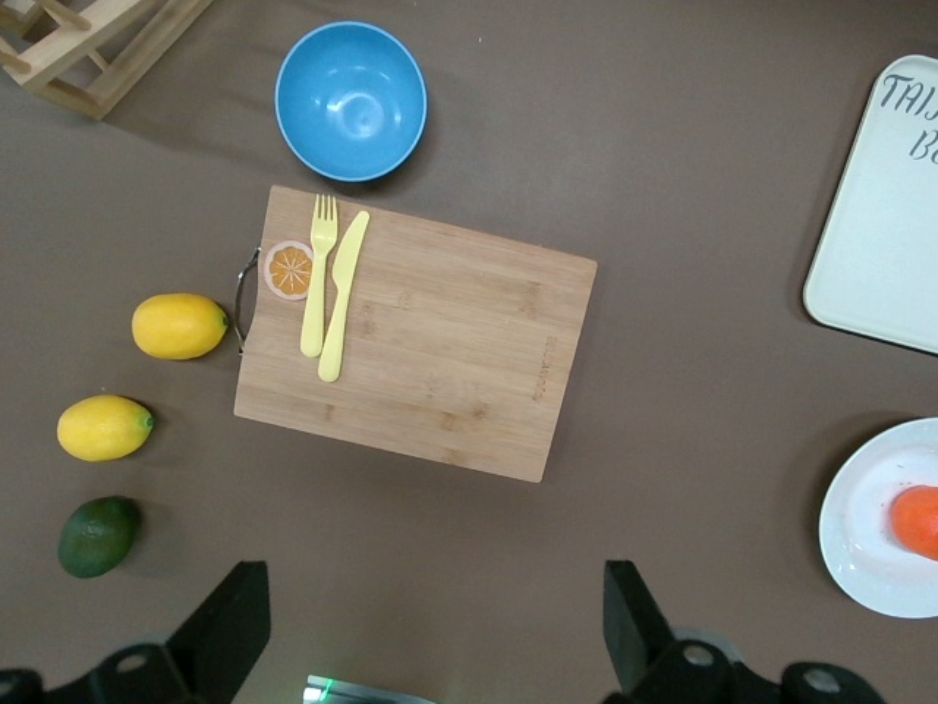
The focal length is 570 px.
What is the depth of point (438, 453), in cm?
59.2
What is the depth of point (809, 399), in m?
0.598
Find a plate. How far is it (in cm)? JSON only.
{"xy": [865, 536], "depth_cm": 61.4}
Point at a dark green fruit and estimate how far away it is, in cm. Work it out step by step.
Position in the image: (98, 536)
Endpoints: (71, 516), (127, 554)
Size in pixels = √((127 − 71)² + (554 − 516)²) = 68 px
True size ≈ 6.5 cm
Depth = focal length × true size ÷ size in pixels = 570 × 6.5 ÷ 68 = 54.5 cm
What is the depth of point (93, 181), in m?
0.558
